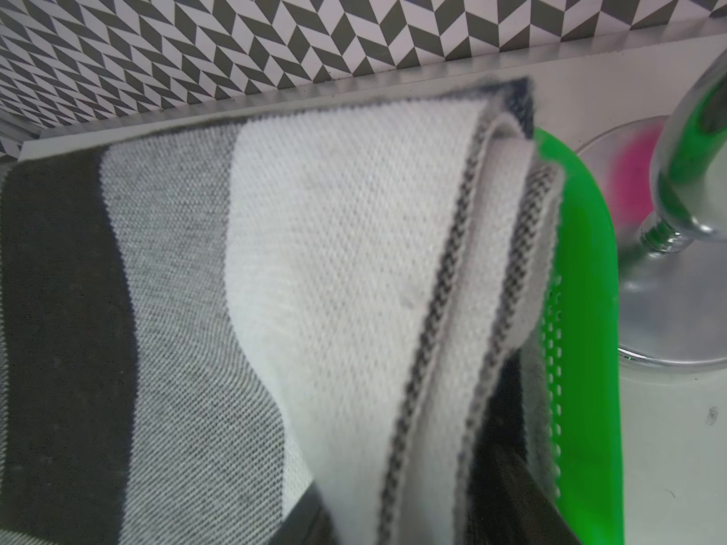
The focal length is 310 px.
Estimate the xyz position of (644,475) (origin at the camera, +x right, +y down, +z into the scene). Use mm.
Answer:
(165, 111, 163)

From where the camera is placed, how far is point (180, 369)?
12.0 centimetres

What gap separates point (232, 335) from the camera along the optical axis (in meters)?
0.105

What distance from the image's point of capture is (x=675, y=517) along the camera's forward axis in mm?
154

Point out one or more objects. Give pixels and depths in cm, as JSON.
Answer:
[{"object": "chrome stand", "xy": [699, 312], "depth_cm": 15.5}]

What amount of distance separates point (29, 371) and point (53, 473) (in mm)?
42

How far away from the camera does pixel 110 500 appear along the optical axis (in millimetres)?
131

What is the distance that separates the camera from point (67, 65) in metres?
0.402

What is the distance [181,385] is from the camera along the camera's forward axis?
0.120 m

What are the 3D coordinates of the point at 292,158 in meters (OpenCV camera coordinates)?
(-0.016, -0.024, 0.072)

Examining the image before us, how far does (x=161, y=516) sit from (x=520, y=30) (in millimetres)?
360

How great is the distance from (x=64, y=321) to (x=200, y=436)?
78mm

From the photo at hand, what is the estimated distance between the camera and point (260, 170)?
3.06 inches

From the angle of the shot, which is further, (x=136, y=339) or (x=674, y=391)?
(x=674, y=391)

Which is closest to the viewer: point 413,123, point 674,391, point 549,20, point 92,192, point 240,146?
point 413,123

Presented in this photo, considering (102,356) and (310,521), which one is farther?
(102,356)

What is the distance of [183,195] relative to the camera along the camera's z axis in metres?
0.098

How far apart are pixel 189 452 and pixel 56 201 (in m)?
0.103
